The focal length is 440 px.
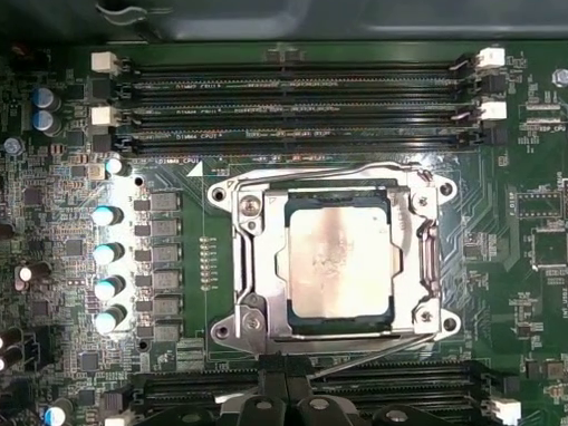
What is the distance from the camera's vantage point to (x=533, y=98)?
193 mm

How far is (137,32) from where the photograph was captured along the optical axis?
17.1cm

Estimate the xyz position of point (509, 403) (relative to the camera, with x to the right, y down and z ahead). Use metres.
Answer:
(0.086, 0.072, 0.173)

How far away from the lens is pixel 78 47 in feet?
0.574

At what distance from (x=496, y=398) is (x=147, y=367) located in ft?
0.455

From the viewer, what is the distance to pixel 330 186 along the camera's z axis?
18.1 centimetres

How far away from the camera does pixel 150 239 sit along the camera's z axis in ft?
0.580

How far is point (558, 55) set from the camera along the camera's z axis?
194 mm

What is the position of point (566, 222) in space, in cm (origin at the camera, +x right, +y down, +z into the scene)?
(12.1, 0.4, 19.5)

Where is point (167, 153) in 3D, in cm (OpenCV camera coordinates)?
(-4.7, -2.4, 17.7)

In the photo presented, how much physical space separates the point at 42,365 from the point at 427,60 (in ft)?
0.652

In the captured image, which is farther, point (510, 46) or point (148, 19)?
point (510, 46)

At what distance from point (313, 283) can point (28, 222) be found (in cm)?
11.8

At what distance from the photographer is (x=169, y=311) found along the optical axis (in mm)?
172

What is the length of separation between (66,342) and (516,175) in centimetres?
20.0

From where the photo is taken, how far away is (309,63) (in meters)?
0.182

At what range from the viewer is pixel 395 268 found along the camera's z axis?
0.595 feet

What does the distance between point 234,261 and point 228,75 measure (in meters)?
0.076
